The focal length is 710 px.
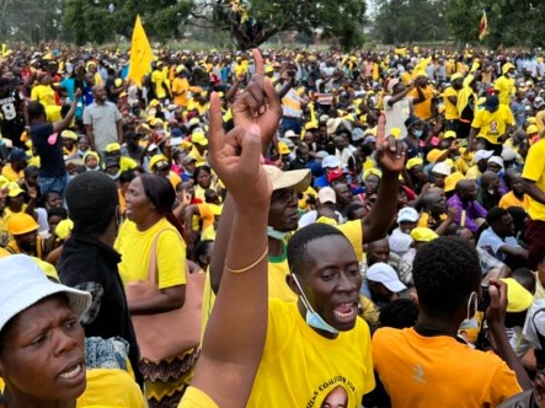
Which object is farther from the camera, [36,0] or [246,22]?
[36,0]

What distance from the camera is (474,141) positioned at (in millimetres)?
10370

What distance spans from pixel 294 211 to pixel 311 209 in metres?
3.63

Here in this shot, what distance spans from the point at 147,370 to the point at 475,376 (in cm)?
182

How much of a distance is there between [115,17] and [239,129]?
39.6 m

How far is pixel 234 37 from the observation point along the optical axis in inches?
1506

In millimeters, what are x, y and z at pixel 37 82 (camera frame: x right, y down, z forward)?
(-4211, -2172, 12689)

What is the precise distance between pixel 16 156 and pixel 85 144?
2040mm

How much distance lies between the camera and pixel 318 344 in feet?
7.65

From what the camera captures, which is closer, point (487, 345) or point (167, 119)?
point (487, 345)

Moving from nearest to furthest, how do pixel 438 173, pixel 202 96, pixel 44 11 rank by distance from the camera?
1. pixel 438 173
2. pixel 202 96
3. pixel 44 11

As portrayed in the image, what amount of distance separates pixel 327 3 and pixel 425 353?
1380 inches

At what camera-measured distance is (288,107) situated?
10508mm

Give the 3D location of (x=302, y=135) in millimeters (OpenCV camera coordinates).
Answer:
(465, -1076, 11206)

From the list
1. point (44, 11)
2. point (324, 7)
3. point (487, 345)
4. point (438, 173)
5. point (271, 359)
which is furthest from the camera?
point (44, 11)

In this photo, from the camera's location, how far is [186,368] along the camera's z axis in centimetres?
361

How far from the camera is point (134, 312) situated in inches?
136

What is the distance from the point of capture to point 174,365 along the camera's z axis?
3575mm

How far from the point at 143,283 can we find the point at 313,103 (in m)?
11.5

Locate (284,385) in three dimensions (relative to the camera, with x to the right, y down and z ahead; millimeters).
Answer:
(39, 574, 2272)

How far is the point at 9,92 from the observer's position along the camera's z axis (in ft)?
31.5

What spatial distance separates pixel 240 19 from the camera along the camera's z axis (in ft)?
118

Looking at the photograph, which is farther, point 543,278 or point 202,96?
point 202,96
